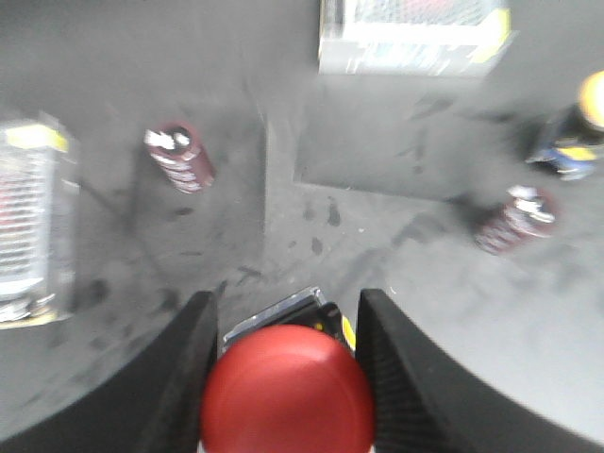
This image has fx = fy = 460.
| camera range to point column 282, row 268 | 31 cm |
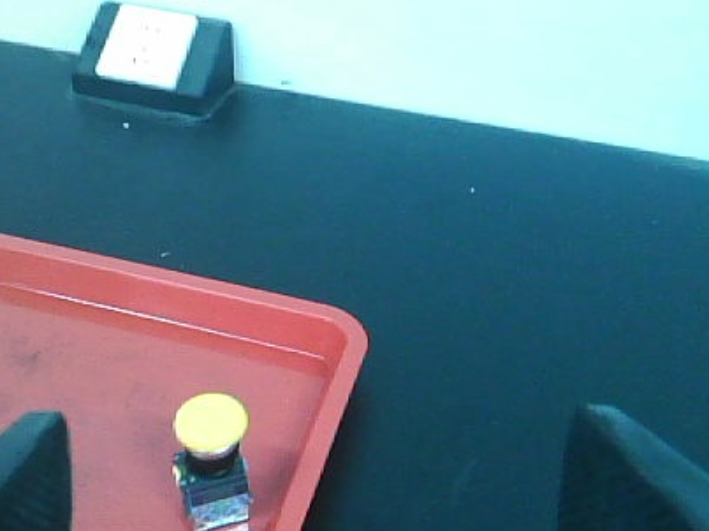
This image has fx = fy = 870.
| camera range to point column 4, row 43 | 98 cm |
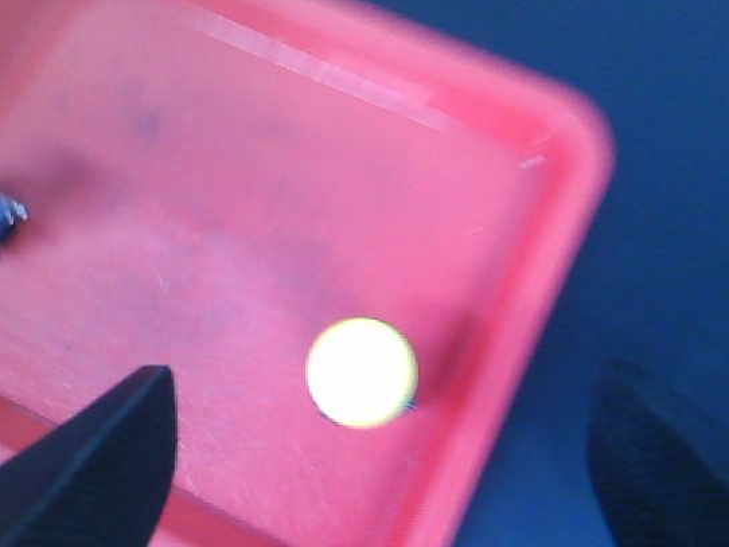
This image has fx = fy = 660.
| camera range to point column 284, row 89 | 35 cm |
